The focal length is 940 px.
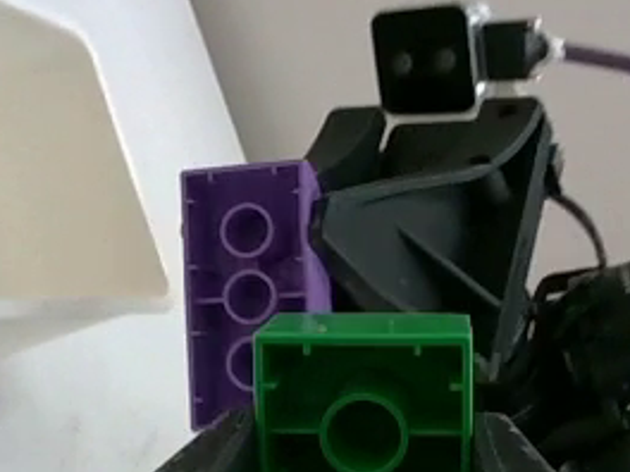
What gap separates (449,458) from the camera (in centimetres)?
13.6

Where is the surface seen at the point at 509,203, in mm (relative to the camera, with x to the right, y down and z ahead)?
(63, -10, 297)

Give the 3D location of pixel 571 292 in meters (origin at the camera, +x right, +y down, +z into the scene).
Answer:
(0.099, 0.022, 0.352)

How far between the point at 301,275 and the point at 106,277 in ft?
0.779

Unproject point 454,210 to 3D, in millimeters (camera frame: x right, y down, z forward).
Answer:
(43, -8, 287)

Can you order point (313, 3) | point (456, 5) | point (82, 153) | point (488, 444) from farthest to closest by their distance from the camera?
point (313, 3), point (82, 153), point (456, 5), point (488, 444)

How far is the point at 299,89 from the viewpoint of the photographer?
0.886 m

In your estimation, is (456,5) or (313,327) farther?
(456,5)

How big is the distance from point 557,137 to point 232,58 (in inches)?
12.50

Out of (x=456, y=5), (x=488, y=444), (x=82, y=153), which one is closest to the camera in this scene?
(x=488, y=444)

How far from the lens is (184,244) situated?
231mm

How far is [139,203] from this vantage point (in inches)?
17.44

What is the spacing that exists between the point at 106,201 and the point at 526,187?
0.724ft

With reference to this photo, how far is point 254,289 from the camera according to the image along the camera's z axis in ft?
0.751

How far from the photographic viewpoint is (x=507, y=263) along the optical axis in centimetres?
28.7

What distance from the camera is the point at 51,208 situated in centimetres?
45.6

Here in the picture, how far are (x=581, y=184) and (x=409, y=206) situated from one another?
1.838 ft

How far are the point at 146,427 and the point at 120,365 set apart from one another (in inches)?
1.52

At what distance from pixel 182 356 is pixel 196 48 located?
0.337 metres

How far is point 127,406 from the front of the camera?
535mm

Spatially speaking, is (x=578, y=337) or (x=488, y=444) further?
(x=578, y=337)

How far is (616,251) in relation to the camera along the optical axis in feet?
2.528

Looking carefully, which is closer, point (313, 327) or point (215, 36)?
point (313, 327)
